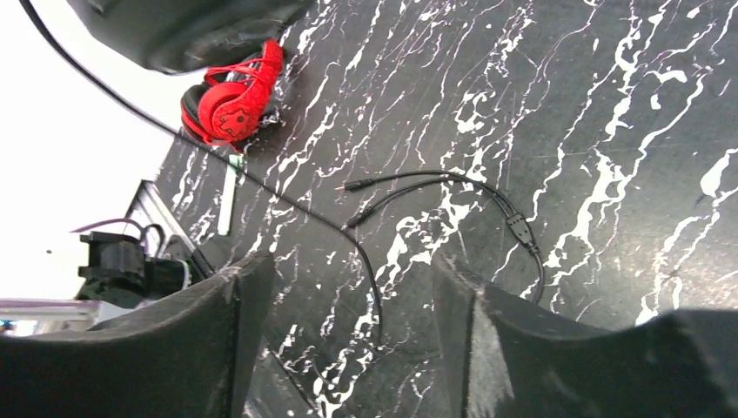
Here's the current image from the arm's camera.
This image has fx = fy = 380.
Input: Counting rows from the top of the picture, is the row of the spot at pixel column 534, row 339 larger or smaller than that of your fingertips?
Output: larger
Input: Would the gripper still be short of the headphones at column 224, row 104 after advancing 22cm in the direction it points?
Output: yep
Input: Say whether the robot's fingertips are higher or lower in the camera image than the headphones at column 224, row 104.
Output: lower
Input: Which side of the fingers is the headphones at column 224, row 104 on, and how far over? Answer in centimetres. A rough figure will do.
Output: 18cm left
